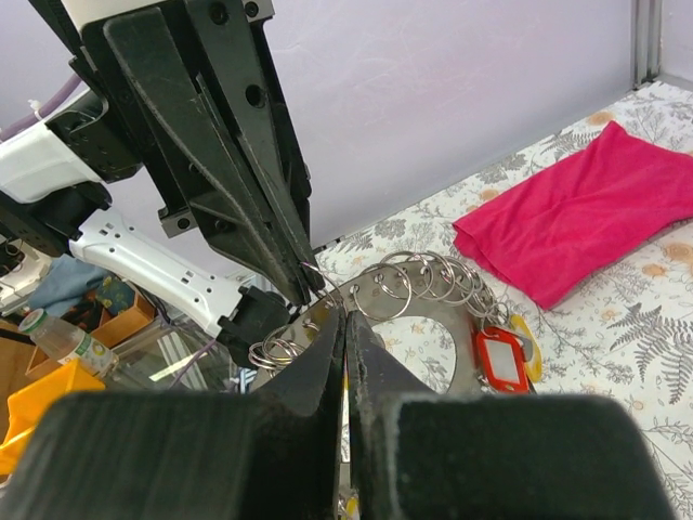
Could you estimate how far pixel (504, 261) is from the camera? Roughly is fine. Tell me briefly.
Seen from the camera, pixel (504, 261) lies at a depth of 0.57m.
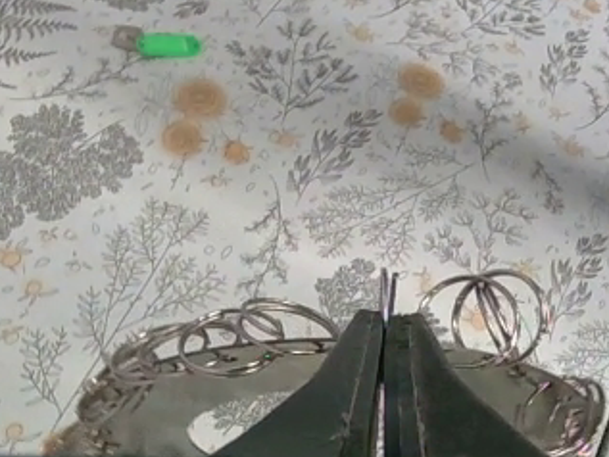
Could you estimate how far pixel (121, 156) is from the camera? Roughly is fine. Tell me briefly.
Seen from the camera, pixel (121, 156) lies at a depth of 0.53m.
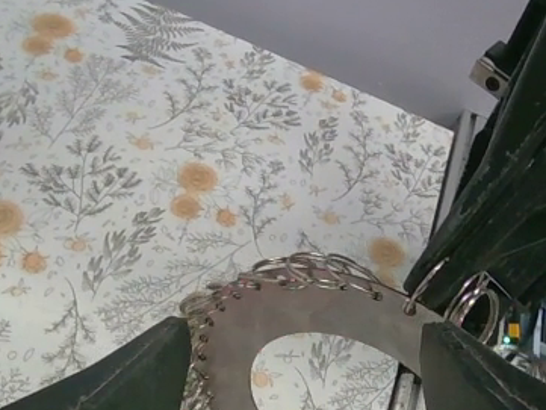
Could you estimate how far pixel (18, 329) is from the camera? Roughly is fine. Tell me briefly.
Seen from the camera, pixel (18, 329) lies at a depth of 0.46m.
